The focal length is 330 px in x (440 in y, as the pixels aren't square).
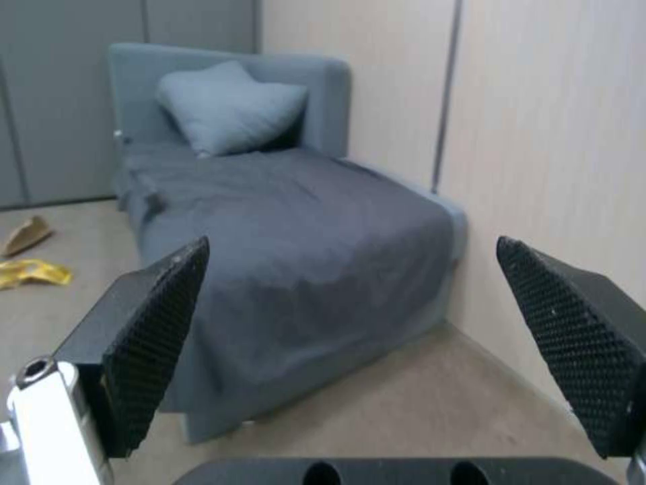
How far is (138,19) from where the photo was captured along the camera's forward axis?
5.104 feet

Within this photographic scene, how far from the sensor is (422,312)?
88.2 cm

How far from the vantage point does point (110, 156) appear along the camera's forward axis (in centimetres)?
166.3

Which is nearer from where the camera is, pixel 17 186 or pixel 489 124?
pixel 489 124

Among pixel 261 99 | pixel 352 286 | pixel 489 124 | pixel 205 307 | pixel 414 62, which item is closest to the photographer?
pixel 205 307

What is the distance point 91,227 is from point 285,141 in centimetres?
87.6

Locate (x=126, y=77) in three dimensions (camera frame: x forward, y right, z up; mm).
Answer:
(1488, -910, 566)

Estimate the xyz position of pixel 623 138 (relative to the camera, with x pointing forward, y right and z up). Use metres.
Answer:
(0.617, 0.565, 0.148)

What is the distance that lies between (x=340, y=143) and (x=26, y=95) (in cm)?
139.2

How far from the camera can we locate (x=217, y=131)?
1.152 m

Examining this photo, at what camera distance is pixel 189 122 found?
1.193 m

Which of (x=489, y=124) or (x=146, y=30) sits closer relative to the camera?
(x=489, y=124)

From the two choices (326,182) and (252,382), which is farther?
(326,182)

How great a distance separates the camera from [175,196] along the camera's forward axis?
75.6 cm

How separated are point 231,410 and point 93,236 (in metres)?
1.110

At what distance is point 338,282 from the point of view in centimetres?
64.0

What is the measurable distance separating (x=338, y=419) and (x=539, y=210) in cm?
57.4

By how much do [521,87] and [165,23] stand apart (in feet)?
5.288

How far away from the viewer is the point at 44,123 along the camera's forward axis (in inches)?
58.60

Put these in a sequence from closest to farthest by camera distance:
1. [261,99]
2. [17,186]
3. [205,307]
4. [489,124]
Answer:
[205,307] < [489,124] < [261,99] < [17,186]

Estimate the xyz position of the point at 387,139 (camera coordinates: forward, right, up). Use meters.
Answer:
(1.110, 0.210, 0.261)

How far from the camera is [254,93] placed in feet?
4.114

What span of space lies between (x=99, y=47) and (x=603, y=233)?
6.378 feet
